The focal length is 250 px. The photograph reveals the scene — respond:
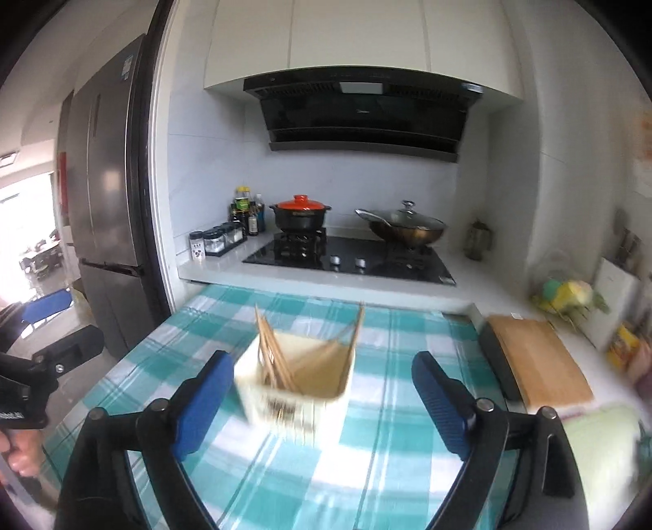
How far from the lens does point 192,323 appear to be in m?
0.624

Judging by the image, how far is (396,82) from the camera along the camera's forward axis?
62.4 cm

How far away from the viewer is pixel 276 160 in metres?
1.164

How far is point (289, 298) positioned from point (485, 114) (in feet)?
4.103

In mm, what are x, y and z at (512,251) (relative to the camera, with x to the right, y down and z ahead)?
(718, -115, 738)

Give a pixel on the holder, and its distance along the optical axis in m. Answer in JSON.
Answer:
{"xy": [294, 383], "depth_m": 0.382}

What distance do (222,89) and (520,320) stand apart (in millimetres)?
1359

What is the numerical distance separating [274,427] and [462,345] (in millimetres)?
485

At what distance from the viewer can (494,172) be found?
0.857m

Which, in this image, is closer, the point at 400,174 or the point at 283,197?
the point at 400,174

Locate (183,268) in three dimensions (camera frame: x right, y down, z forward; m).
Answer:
(-0.518, -0.052, 0.843)

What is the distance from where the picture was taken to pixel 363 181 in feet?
3.698

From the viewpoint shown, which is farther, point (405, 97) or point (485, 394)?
point (405, 97)

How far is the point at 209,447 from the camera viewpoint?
0.311m

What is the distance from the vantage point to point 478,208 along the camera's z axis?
1029 millimetres

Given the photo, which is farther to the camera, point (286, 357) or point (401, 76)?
point (401, 76)

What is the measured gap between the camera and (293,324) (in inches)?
25.33

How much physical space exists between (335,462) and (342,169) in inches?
45.61
